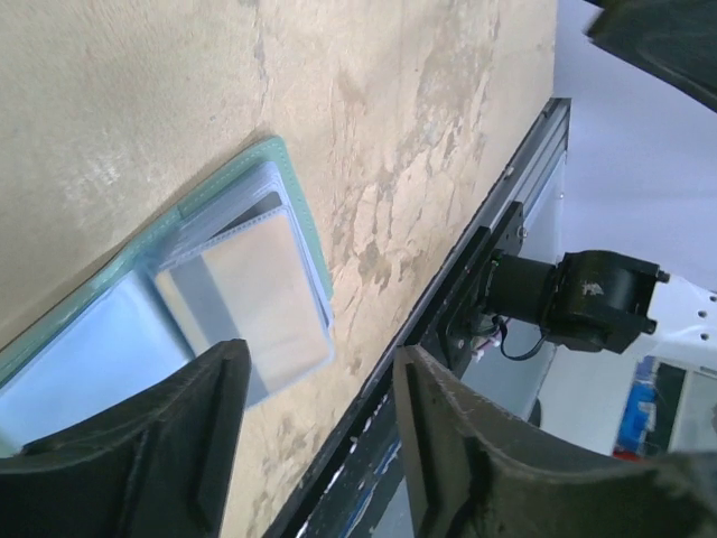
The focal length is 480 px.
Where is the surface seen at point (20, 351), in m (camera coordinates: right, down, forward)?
(-0.107, 0.026, 0.149)

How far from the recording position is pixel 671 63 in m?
0.14

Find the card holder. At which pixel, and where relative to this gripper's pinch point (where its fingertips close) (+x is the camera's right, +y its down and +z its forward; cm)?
(87, 359), offset (-8.1, 0.6, 1.4)

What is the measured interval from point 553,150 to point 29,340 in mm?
631

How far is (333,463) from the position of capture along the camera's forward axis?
34.4cm

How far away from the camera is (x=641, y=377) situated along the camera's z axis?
284.7 centimetres

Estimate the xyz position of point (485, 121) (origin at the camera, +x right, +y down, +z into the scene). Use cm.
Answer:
(11.2, -13.1, 43.2)

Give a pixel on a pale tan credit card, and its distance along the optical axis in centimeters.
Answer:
[250, 294], 19.6 centimeters

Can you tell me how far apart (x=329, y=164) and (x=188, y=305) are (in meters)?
0.12

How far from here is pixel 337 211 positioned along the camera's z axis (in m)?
0.28

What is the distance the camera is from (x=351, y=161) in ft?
0.91

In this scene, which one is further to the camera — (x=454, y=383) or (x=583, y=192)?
(x=583, y=192)

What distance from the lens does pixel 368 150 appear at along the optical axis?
288 mm

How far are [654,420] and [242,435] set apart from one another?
3.09 m

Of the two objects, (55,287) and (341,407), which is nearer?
(55,287)

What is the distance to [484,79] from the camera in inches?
16.09

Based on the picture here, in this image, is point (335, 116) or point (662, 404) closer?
point (335, 116)

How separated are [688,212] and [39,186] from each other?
0.74 metres

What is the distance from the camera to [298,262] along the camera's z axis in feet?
0.68
